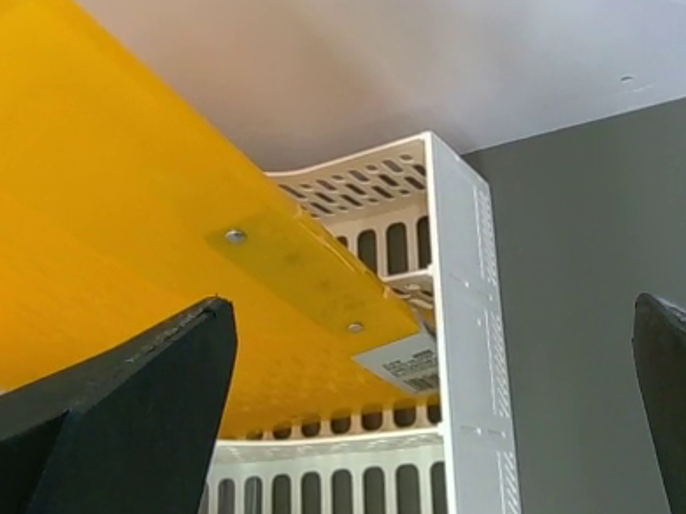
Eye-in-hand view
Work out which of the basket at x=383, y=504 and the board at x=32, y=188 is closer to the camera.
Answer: The board
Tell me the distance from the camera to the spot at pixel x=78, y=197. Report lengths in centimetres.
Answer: 26.8 cm
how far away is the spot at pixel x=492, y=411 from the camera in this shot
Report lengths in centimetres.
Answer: 37.9 cm
